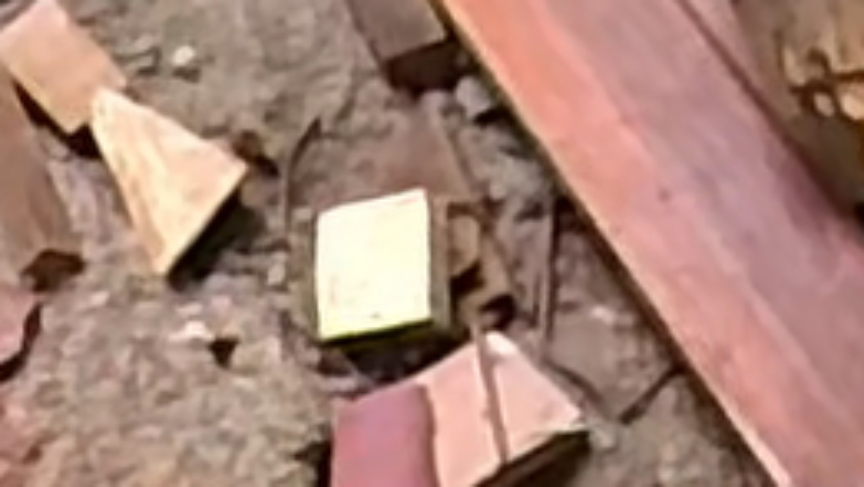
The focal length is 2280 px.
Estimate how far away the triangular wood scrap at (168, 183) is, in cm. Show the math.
Edge pixels: (93, 95), (228, 203)
Real span ≈ 7.2 cm
Apparent span = sqrt((228 - 93)^2 + (203 - 95)^2) = 173 px
Distance from the camera = focal length * real span / apparent span = 2280 * 7.2 / 173 = 94.9 cm
